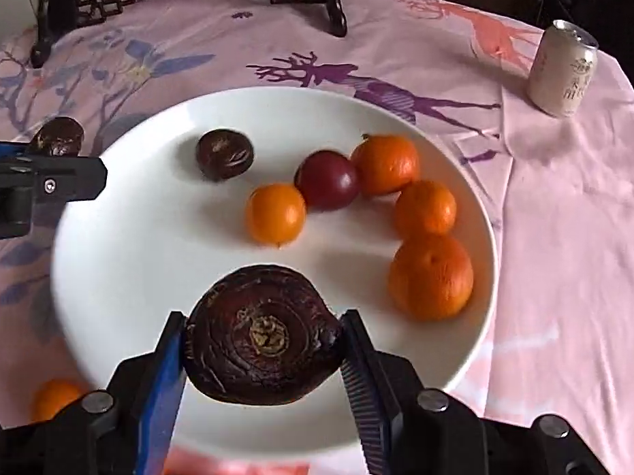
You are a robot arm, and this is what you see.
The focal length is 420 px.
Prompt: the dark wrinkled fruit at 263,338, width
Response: ~1.6 in

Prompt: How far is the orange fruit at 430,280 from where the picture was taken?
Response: ~7.6 in

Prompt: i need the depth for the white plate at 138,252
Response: ~9.8 in

